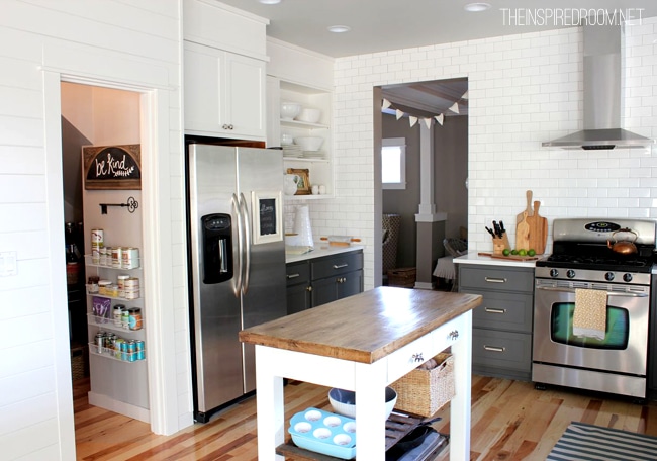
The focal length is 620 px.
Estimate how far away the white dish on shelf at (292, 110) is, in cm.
541.4
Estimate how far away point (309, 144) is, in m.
5.746
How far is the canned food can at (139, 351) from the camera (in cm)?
394.1
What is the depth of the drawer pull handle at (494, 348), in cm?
485.0
